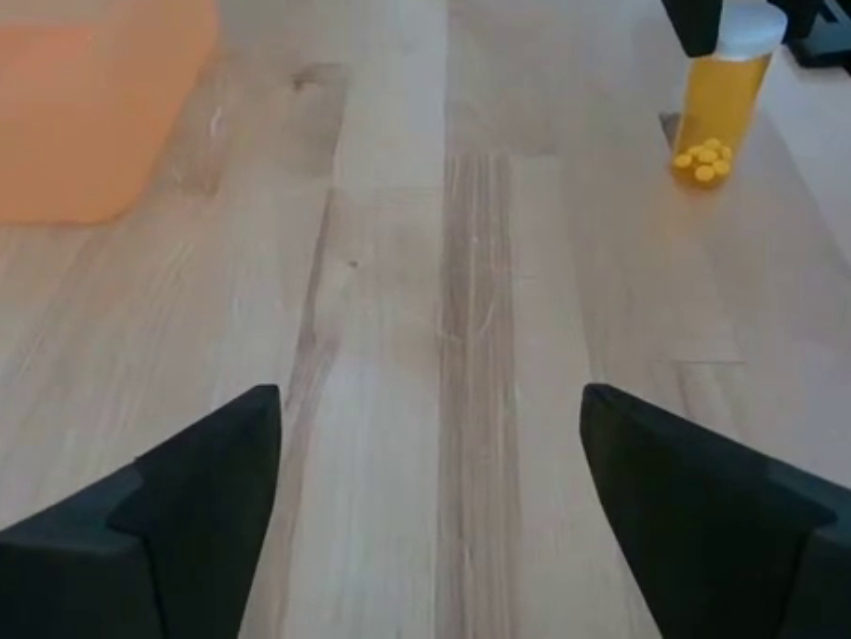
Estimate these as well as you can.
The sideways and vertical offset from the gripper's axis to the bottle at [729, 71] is 4 inches to the right and 2 inches up.
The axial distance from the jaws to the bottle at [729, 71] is 5 inches.
